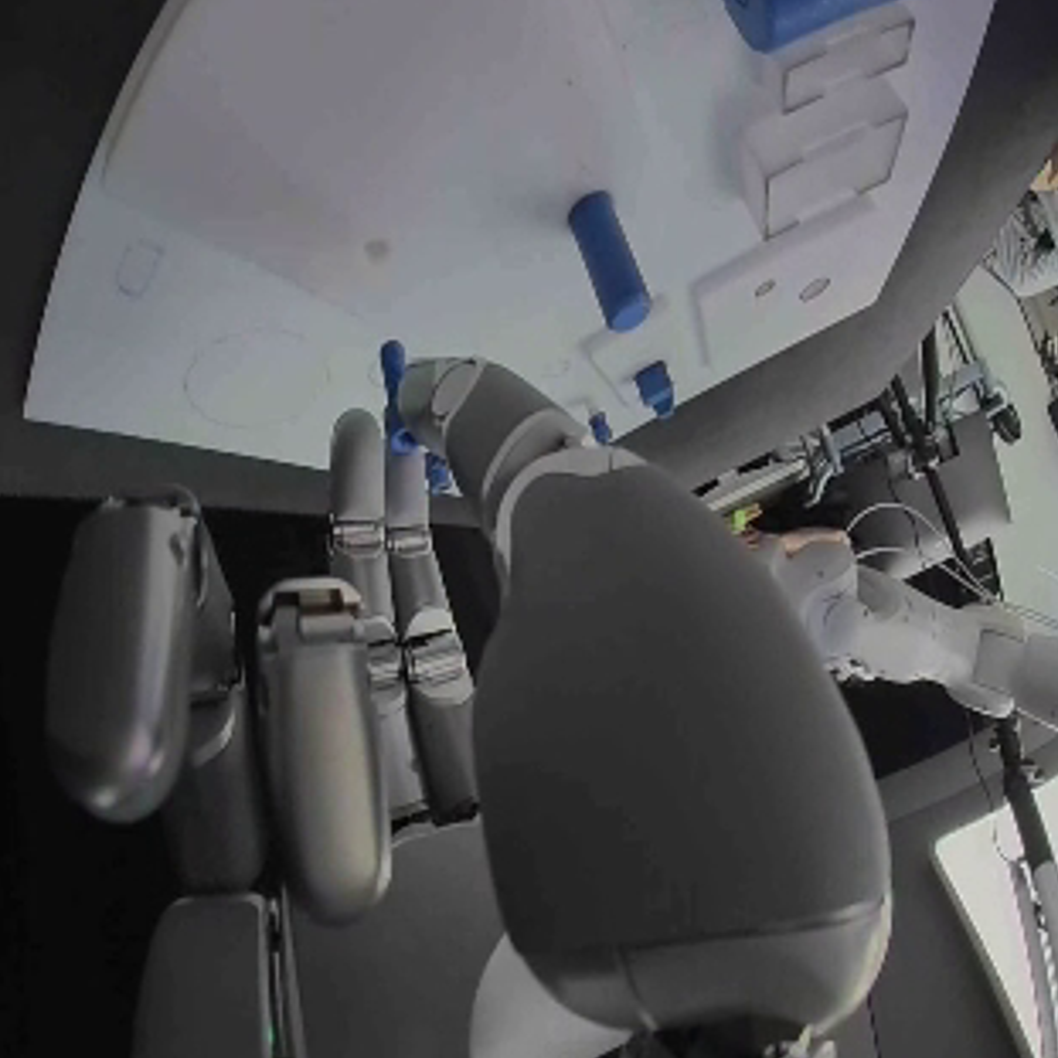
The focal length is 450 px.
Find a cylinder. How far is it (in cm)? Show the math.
Pixel: (597, 229)
Opposite edges: (585, 197), (635, 327)
Size in the image = sqrt((635 - 585)^2 + (327 - 197)^2) = 139 px
True size: about 4.1 cm
Depth = focal length * true size / size in the image = 450 * 4.1 / 139 = 13.3 cm
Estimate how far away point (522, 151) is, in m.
0.114
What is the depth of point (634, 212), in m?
0.151
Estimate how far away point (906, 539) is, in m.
1.256
